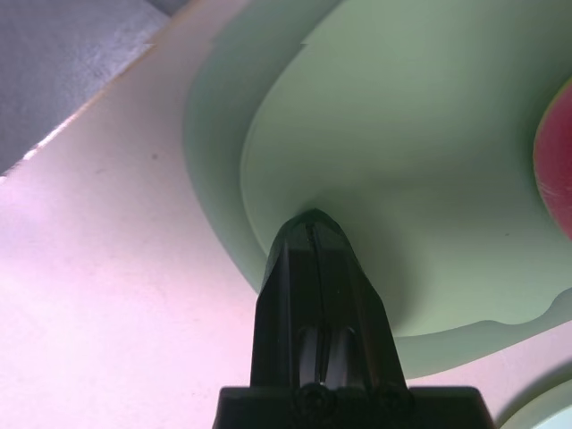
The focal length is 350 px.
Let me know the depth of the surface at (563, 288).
17.3 cm
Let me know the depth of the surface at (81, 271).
18.4 cm
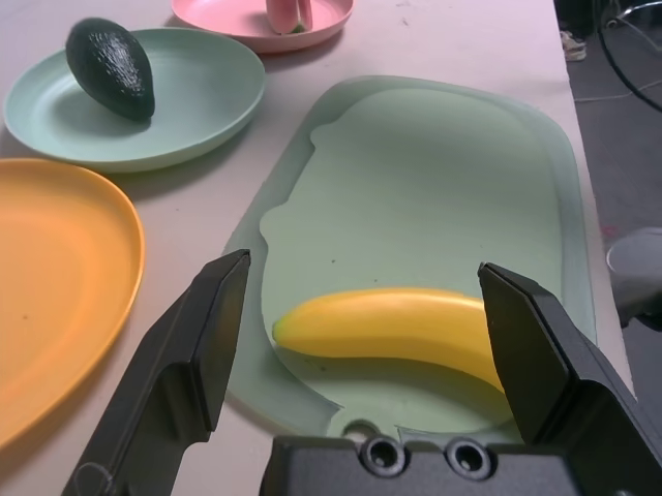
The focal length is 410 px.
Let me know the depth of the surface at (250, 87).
34.6 cm
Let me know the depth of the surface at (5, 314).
22.2 cm
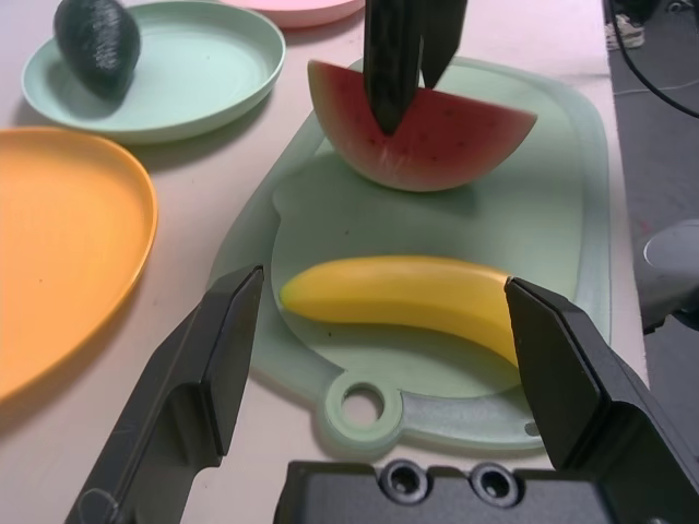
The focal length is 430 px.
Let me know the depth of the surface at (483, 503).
5.7 cm
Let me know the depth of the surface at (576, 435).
8.6 cm
